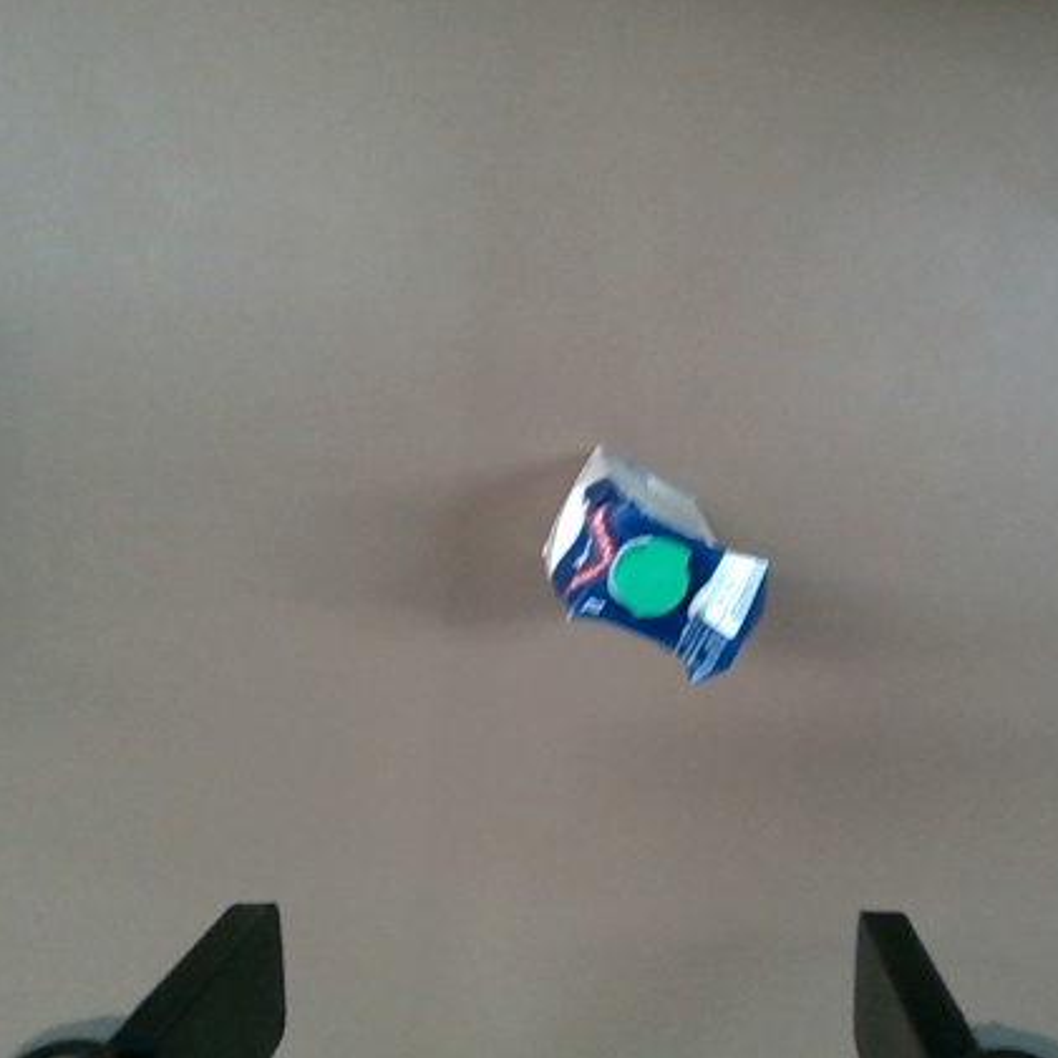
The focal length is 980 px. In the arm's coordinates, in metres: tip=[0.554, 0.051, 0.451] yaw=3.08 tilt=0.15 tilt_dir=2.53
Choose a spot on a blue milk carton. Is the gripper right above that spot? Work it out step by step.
Blue milk carton: at (651, 580)
Spot straight below the gripper: (526, 540)
Error right in the picture ≈ 0.051 m
Error up in the picture ≈ 0.009 m (as if seen from straight overhead; perspective puts the point's pixel below the landing spot)
Picture right, in the arm's axes = (cos(yaw), sin(yaw)) = (cos(3.08), sin(3.08)) = (-0.998, 0.062)
Picture up, in the arm's axes = (-sin(yaw), cos(yaw)) = (-0.062, -0.998)
Move = error right × picture right + error up × picture up = 0.051 × (-0.998, 0.062) + 0.009 × (-0.062, -0.998) = (-0.051, -0.006) m
Target = tip + move = (0.554, 0.051) + (-0.051, -0.006) = (0.503, 0.045) m
Distance to move = √((-0.051)² + (-0.006)²) = 0.051 m
Lined up (within 0.02 m)? 0.051 ≥ 0.02, so no
